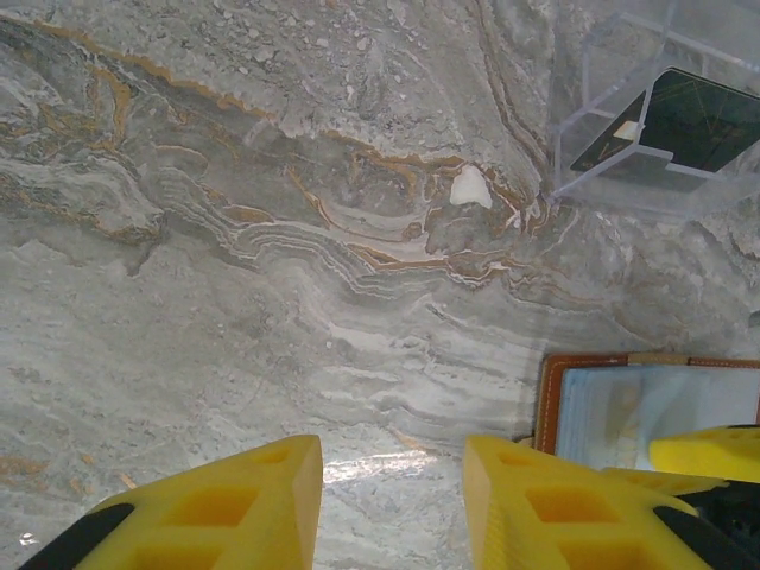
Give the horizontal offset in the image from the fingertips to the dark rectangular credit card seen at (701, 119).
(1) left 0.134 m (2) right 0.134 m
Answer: 2
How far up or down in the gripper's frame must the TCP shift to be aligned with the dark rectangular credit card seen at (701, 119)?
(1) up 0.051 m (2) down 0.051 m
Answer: 1
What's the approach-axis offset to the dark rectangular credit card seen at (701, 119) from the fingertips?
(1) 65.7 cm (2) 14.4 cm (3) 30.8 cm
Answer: 2
